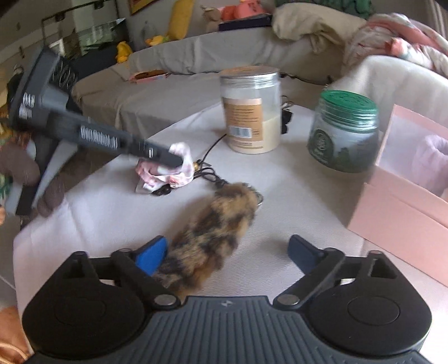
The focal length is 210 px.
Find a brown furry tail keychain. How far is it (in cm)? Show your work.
Pixel: (213, 229)
Opposite edges: (190, 220), (229, 256)
Apparent size = √((229 − 190)² + (256 − 220)²) = 53 px
Physical size ≈ 3.7 cm
Distance from the camera = focal length × physical size ÷ apparent size = 210 × 3.7 ÷ 53 = 14.7 cm
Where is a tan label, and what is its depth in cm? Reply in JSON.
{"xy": [252, 112], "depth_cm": 22.5}
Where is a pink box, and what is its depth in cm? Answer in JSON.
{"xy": [406, 207], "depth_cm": 10.5}
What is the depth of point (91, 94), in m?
1.54
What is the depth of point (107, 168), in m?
0.29
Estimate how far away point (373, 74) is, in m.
0.23
